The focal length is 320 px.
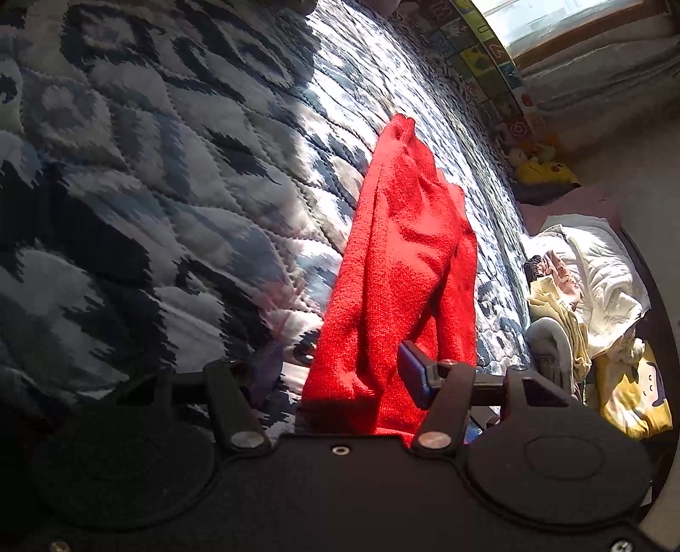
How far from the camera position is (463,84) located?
58.22 inches

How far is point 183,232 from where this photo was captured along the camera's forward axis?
0.126 metres

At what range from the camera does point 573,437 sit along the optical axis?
48 mm

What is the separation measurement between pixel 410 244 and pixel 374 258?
5.7 centimetres

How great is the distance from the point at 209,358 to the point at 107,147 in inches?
4.14

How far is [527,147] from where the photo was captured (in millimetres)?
1648

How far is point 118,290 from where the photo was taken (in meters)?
0.098

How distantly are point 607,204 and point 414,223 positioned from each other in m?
1.560

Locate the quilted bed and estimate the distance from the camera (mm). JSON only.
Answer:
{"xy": [148, 191], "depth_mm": 117}

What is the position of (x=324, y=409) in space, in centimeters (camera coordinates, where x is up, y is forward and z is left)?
(-6.5, 14.3, 0.9)

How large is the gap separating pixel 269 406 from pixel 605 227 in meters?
1.415

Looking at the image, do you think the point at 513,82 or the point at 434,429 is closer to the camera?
the point at 434,429

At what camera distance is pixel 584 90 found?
119.8 centimetres

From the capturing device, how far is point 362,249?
0.653ft

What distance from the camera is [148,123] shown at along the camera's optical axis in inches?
4.86

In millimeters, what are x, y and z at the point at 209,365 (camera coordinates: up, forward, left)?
(-30, 96, 44)

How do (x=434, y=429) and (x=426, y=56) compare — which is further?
(x=426, y=56)

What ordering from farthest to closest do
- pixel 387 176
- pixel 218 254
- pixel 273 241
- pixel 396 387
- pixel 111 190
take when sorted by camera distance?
1. pixel 387 176
2. pixel 396 387
3. pixel 273 241
4. pixel 218 254
5. pixel 111 190
